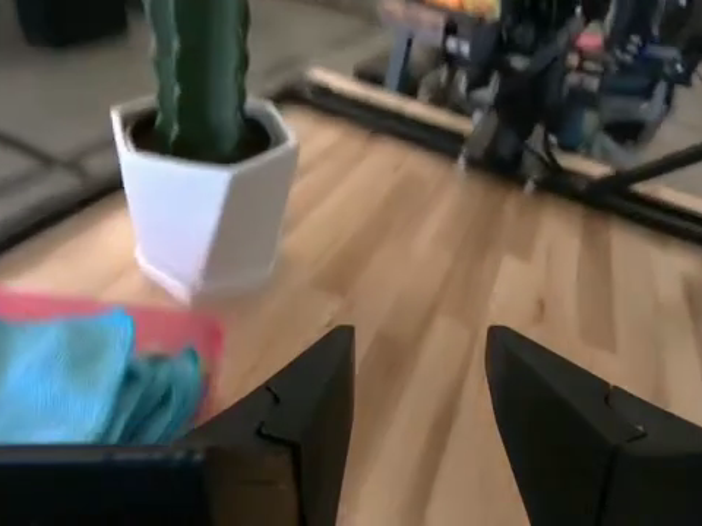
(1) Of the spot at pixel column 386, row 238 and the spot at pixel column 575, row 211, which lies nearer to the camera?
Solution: spot at pixel column 386, row 238
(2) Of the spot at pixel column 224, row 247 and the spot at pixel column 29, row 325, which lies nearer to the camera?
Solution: spot at pixel column 29, row 325
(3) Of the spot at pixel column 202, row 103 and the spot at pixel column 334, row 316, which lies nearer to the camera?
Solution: spot at pixel column 202, row 103
